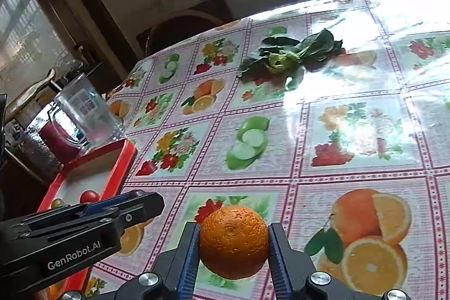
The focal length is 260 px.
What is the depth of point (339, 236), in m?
0.178
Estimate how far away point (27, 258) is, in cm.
8.4
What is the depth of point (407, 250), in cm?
14.5
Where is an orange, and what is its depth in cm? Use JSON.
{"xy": [234, 242], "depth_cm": 10.6}
